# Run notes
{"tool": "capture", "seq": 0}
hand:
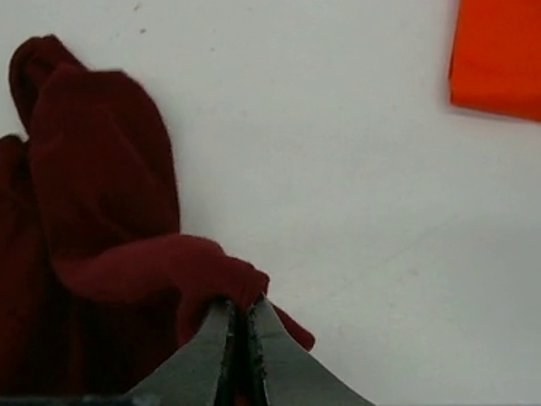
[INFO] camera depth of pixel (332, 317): 49cm
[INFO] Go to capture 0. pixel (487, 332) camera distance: 49cm
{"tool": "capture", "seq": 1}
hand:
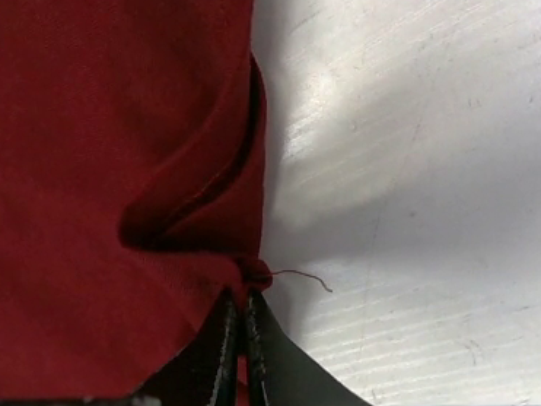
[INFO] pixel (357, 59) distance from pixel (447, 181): 3cm
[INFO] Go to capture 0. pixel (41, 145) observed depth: 49cm
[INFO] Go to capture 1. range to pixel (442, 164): 13cm
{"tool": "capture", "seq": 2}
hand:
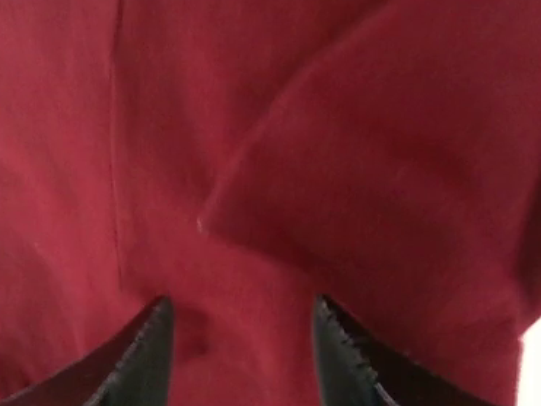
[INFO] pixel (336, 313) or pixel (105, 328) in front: pixel (336, 313)
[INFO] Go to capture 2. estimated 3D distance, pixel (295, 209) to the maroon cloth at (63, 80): 7cm
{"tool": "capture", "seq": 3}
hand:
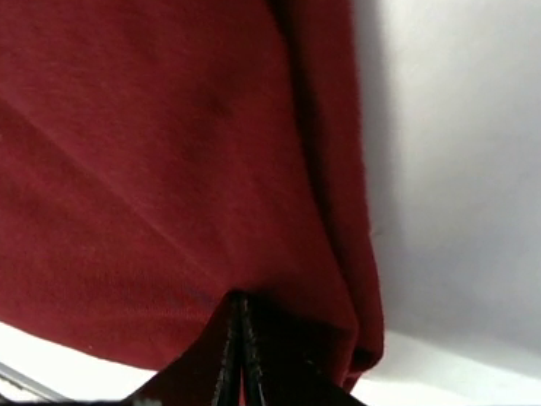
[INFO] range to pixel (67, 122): 12cm
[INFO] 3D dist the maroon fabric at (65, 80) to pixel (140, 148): 2cm
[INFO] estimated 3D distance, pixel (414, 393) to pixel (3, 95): 13cm
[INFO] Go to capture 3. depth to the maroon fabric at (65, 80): 11cm
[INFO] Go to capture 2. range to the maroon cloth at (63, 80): 15cm
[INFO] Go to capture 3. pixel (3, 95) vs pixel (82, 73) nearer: pixel (82, 73)
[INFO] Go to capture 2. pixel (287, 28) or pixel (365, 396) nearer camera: pixel (365, 396)
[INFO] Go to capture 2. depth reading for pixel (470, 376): 16cm
